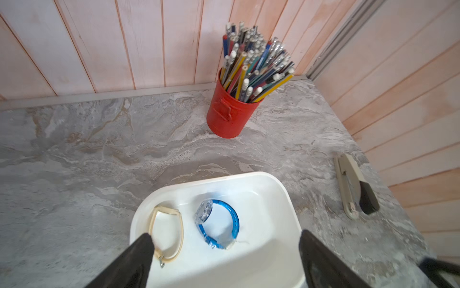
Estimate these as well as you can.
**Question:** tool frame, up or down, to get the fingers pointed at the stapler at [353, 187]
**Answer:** For pointing at the stapler at [353, 187], the required vertical shift in the gripper's frame is down.

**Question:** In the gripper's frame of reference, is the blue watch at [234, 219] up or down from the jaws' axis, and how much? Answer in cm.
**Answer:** The up/down move of the end effector in its own frame that lines it up with the blue watch at [234, 219] is 14.2 cm down.

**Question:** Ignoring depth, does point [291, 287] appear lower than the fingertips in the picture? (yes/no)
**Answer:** Yes.

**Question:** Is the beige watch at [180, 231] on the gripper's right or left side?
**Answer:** To reach the beige watch at [180, 231], the hand has to go left.

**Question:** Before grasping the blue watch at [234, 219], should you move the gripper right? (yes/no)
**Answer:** yes

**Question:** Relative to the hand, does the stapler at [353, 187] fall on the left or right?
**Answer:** Relative to the gripper, the stapler at [353, 187] is on the right.

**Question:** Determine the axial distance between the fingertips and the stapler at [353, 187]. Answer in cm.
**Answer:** The stapler at [353, 187] lies ahead of the gripper tips, along the gripper axis, by 23.6 cm.

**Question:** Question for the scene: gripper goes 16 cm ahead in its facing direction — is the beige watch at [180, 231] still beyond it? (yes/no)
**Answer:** no

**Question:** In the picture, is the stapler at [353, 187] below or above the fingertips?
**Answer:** The stapler at [353, 187] appears above the fingertips in the picture.

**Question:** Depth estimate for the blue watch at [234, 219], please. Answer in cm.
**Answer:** The range from the camera to the blue watch at [234, 219] is 27.9 cm.

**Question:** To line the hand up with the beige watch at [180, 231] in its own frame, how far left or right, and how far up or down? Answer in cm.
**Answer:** The in-plane displacement from the gripper axis to the beige watch at [180, 231] amounts to 7.2 cm to the left and 13.9 cm down.

